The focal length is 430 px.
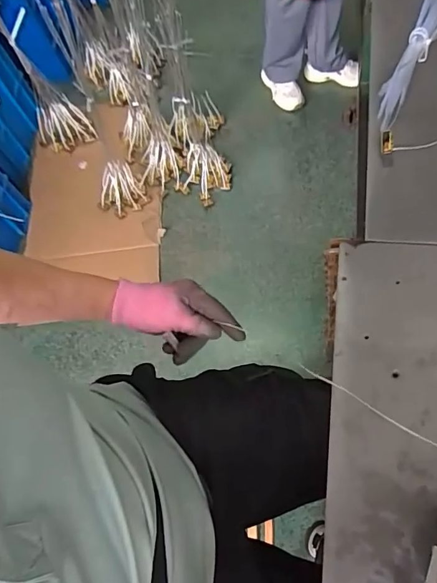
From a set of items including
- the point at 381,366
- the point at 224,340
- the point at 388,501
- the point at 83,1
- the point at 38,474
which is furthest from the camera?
the point at 83,1

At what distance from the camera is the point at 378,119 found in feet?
2.119

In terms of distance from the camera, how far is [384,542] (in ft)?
1.275

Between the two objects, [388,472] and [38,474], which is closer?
[38,474]

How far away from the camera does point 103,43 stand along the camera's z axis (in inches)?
70.17

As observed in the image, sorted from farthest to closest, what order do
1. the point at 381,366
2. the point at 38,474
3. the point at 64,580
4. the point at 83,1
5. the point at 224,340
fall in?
the point at 83,1 > the point at 224,340 > the point at 381,366 > the point at 38,474 > the point at 64,580

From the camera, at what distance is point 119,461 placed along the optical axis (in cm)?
33.9

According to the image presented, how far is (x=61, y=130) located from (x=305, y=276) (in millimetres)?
1034

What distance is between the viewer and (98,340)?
1422 mm

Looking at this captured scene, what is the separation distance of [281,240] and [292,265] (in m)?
0.106

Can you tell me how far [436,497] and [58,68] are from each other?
2061 millimetres

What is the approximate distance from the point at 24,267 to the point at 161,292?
136mm

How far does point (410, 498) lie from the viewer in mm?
401

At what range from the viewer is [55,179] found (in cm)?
179.7

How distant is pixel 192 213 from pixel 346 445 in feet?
4.044

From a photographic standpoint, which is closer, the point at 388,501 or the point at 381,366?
the point at 388,501

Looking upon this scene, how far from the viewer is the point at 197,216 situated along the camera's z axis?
5.158ft

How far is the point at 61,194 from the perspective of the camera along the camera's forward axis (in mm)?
1763

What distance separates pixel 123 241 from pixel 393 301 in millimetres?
1223

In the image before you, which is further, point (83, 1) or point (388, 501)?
point (83, 1)

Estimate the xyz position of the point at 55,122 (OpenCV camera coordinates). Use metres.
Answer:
(-0.520, -0.555, 1.746)

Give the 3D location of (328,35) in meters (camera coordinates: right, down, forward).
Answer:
(0.400, -0.843, 1.542)

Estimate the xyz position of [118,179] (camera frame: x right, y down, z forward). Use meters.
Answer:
(-0.298, -0.345, 1.602)
